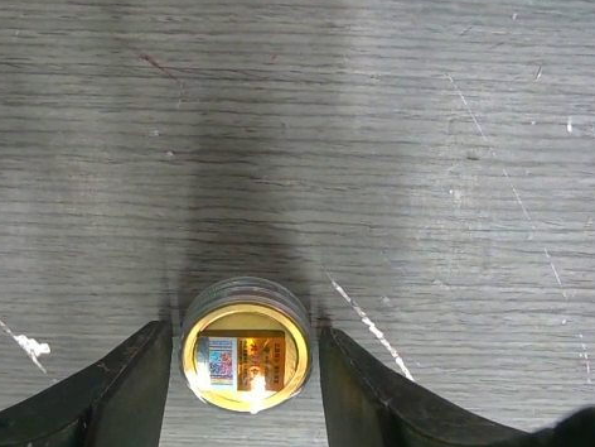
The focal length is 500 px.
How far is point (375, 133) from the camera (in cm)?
12.9
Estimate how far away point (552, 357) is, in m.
0.156
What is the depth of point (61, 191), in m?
0.136
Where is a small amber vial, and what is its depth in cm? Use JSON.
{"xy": [245, 351], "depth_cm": 13.8}
